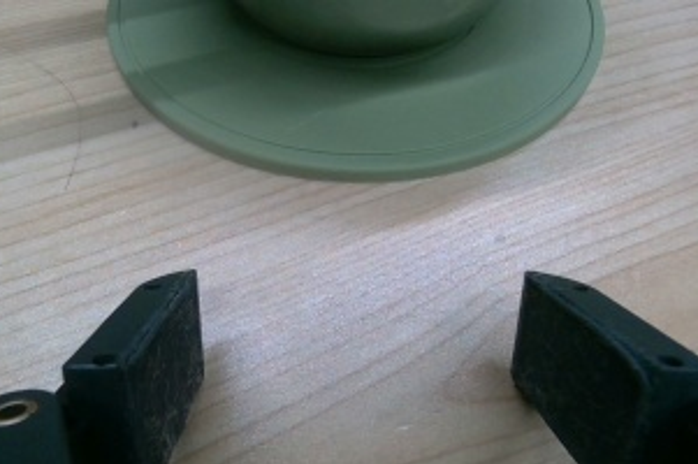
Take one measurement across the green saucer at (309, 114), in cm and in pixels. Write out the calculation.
Physical size: about 13.0 cm
Edges: (133, 90), (585, 90)
Size in the image = 585 - 133 = 452 px
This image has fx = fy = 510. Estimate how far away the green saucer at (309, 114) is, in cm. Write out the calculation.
Distance from the camera = focal length * physical size / size in the image = 510 * 13.0 / 452 = 14.7 cm
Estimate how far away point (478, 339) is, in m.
0.11
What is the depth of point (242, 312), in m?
0.11
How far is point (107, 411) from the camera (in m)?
0.06
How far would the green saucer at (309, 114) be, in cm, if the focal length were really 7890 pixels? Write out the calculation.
Distance from the camera = focal length * physical size / size in the image = 7890 * 13.0 / 452 = 226.9 cm
